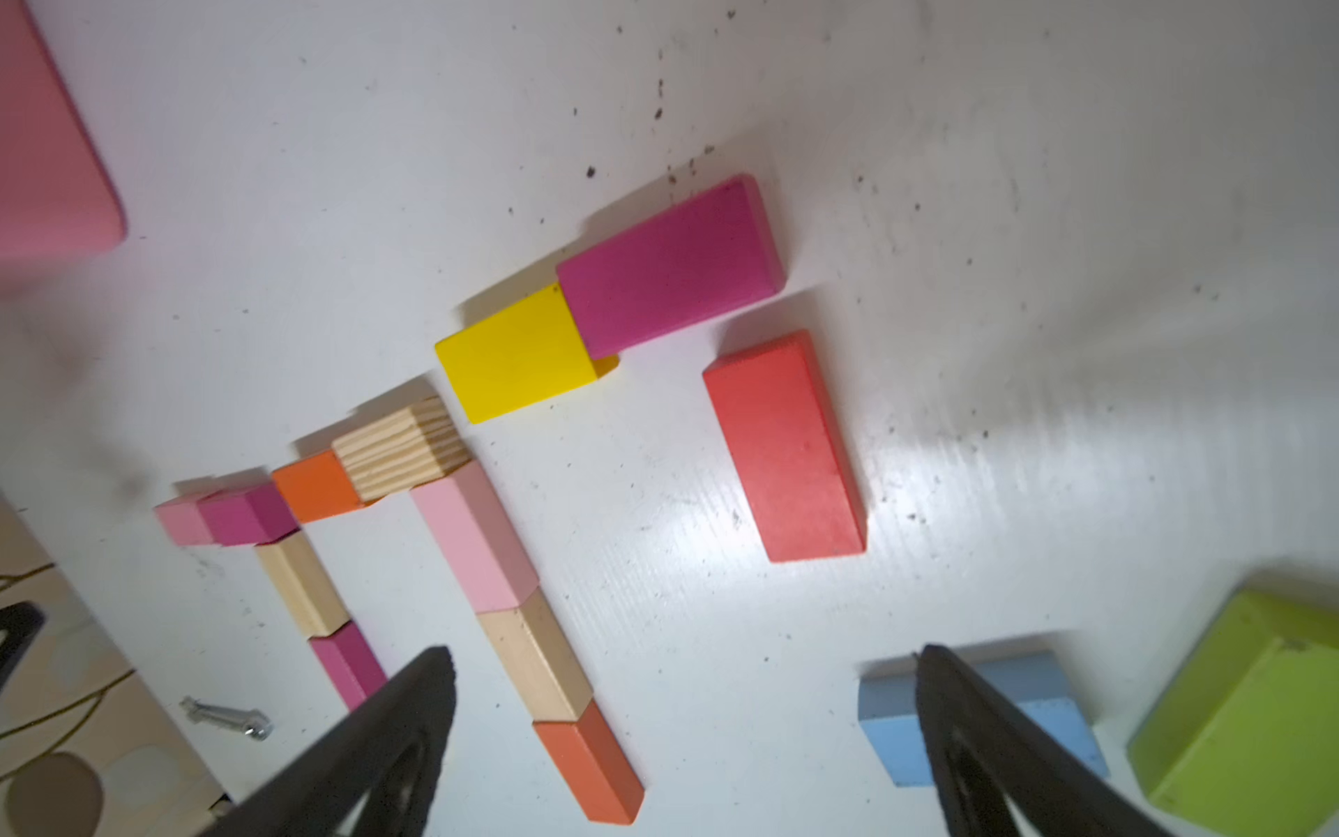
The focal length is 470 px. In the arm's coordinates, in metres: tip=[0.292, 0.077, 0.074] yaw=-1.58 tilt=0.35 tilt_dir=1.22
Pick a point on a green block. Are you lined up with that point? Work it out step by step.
Green block: pixel (1234, 748)
Going straight down, the gripper lands at: (749, 503)
Error right in the image ≈ 0.123 m
Error up in the image ≈ -0.031 m
Image right, in the arm's axes = (cos(yaw), sin(yaw)) = (cos(-1.58), sin(-1.58)) = (-0.009, -1.000)
Image up, in the arm's axes = (-sin(yaw), cos(yaw)) = (1.000, -0.009)
Move = error right · image right + error up · image up = 0.123 · (-0.009, -1.000) + (-0.031) · (1.000, -0.009) = (-0.032, -0.123) m
Goal = tip + move = (0.292, 0.077) + (-0.032, -0.123) = (0.260, -0.046) m
Length of the move = √((-0.032)² + (-0.123)²) = 0.127 m
Lined up (within 0.02 m)? 0.127 ≥ 0.02, so no
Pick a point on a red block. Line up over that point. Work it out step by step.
Red block: pixel (764, 385)
Going straight down, the gripper lands at: (749, 503)
Error right in the image ≈ 0.005 m
Error up in the image ≈ 0.043 m
Image right, in the arm's axes = (cos(yaw), sin(yaw)) = (cos(-1.58), sin(-1.58)) = (-0.009, -1.000)
Image up, in the arm's axes = (-sin(yaw), cos(yaw)) = (1.000, -0.009)
Move = error right · image right + error up · image up = 0.005 · (-0.009, -1.000) + 0.043 · (1.000, -0.009) = (0.043, -0.005) m
Goal = tip + move = (0.292, 0.077) + (0.043, -0.005) = (0.335, 0.072) m
Length of the move = √(0.043² + (-0.005)²) = 0.043 m
Lined up before moving (within 0.02 m)? 0.043 ≥ 0.02, so no
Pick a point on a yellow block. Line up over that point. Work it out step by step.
Yellow block: pixel (518, 358)
Going straight down, the gripper lands at: (749, 503)
Error right in the image ≈ -0.075 m
Error up in the image ≈ 0.043 m
Image right, in the arm's axes = (cos(yaw), sin(yaw)) = (cos(-1.58), sin(-1.58)) = (-0.009, -1.000)
Image up, in the arm's axes = (-sin(yaw), cos(yaw)) = (1.000, -0.009)
Move = error right · image right + error up · image up = -0.075 · (-0.009, -1.000) + 0.043 · (1.000, -0.009) = (0.044, 0.075) m
Goal = tip + move = (0.292, 0.077) + (0.044, 0.075) = (0.336, 0.152) m
Length of the move = √(0.044² + 0.075²) = 0.087 m
Lined up before moving (within 0.02 m)? 0.087 ≥ 0.02, so no
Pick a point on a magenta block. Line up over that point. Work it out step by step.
Magenta block: pixel (694, 263)
Going straight down, the gripper lands at: (749, 503)
Error right in the image ≈ -0.016 m
Error up in the image ≈ 0.072 m
Image right, in the arm's axes = (cos(yaw), sin(yaw)) = (cos(-1.58), sin(-1.58)) = (-0.009, -1.000)
Image up, in the arm's axes = (-sin(yaw), cos(yaw)) = (1.000, -0.009)
Move = error right · image right + error up · image up = -0.016 · (-0.009, -1.000) + 0.072 · (1.000, -0.009) = (0.072, 0.015) m
Goal = tip + move = (0.292, 0.077) + (0.072, 0.015) = (0.364, 0.092) m
Length of the move = √(0.072² + 0.015²) = 0.074 m
Lined up before moving (within 0.02 m)? 0.074 ≥ 0.02, so no
